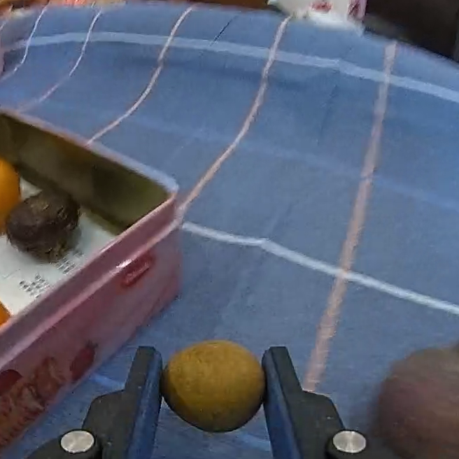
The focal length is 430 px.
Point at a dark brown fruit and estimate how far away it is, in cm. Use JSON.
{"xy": [41, 225], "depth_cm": 18.1}
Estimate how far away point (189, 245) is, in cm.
20.7
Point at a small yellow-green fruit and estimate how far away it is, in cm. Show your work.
Pixel: (212, 383)
Opposite edges: (213, 341), (213, 432)
Size in the image = 432 - 341 = 91 px
Real size ~ 2.4 cm
Depth = focal length * real size / size in the image = 430 * 2.4 / 91 = 11.3 cm
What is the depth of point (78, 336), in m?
0.14
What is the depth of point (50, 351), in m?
0.13
